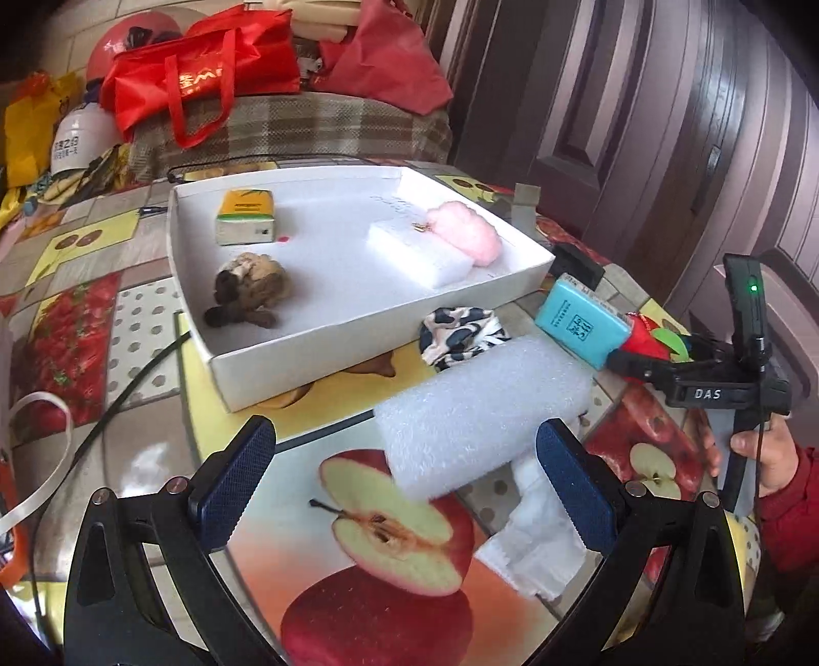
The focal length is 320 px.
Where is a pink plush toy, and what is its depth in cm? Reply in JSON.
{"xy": [453, 221], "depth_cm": 26.1}
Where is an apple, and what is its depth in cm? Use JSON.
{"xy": [419, 546], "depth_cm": 11.3}
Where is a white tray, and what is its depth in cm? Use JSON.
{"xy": [314, 343], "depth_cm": 13.9}
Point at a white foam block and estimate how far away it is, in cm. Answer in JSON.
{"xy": [461, 424], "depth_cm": 11.9}
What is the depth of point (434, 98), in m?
0.546
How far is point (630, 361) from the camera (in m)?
0.186
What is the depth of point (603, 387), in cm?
21.8
